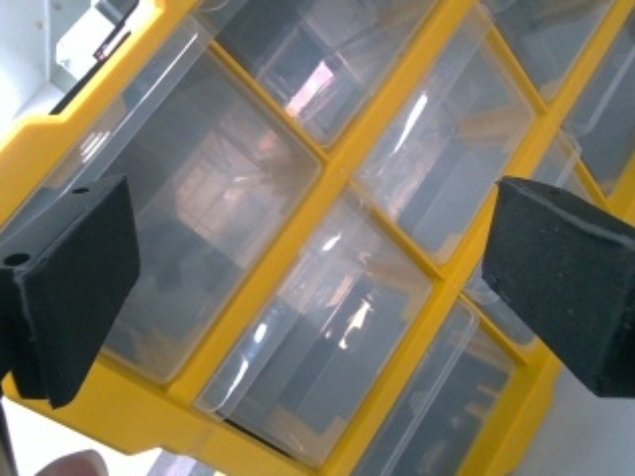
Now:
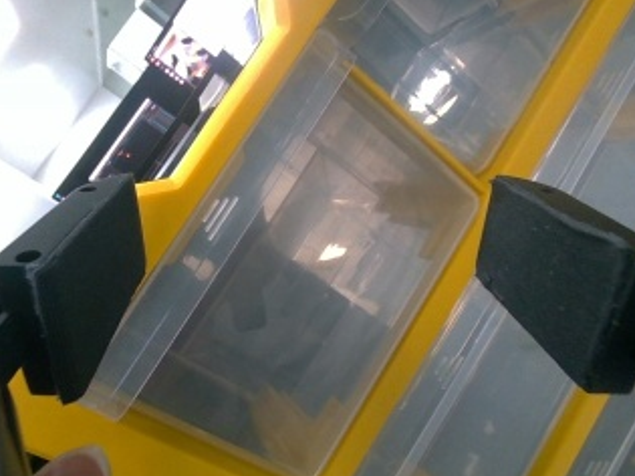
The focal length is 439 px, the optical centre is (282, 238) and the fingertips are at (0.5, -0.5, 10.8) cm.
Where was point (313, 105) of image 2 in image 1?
[175, 68]
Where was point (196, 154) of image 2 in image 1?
[80, 98]
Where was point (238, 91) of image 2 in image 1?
[120, 54]
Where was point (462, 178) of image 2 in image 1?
[311, 149]
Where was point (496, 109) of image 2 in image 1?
[351, 97]
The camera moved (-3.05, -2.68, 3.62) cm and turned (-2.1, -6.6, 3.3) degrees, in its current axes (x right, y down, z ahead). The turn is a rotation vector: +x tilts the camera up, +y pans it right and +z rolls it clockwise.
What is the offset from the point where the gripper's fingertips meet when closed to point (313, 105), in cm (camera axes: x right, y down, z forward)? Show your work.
Match in image 1: (175, 68)
Lens distortion: small
Corrected for the turn = (175, 68) rotated by (2.1, 6.6, -3.3) degrees = (216, 58)
Shift in x = 216 - 313 = -97 px
Pixels from centre = 216 - 282 = -66 px
Depth = (focal length · move right - pixels from centre · move ahead) / shift = (439 · (-3.05) - (-66) · 3.62) / (-97) = (-1338.95 - (-238.92)) / (-97) = -1100.03 / (-97) = 11.3 cm
Right of the camera = (x - centre x) · depth / focal length = (313 - 282) · 11.3 / 439 = 0.8 cm
Down from the camera = (y - centre y) · depth / focal length = (105 - 238) · 11.3 / 439 = -3.4 cm
Offset = (right, down, depth) - fingertips = (0.8, -3.4, 11.3) - (0.5, -0.5, 10.8) = (0.3, -2.9, 0.5) cm
Between the fingers? no
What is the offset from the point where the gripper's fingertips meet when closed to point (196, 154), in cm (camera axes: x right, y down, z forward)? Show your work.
Match in image 1: (80, 98)
Lens distortion: small
Corrected for the turn = (80, 98) rotated by (2.1, 6.6, -3.3) degrees = (129, 97)
Shift in x = 129 - 196 = -67 px
Pixels from centre = 129 - 282 = -153 px
Depth = (focal length · move right - pixels from centre · move ahead) / shift = (439 · (-3.05) - (-153) · 3.62) / (-67) = (-1338.95 - (-553.86)) / (-67) = -785.09 / (-67) = 11.7 cm
Right of the camera = (x - centre x) · depth / focal length = (196 - 282) · 11.7 / 439 = -2.3 cm
Down from the camera = (y - centre y) · depth / focal length = (154 - 238) · 11.7 / 439 = -2.2 cm
Offset = (right, down, depth) - fingertips = (-2.3, -2.2, 11.7) - (0.5, -0.5, 10.8) = (-2.8, -1.7, 0.9) cm
Between the fingers? maybe
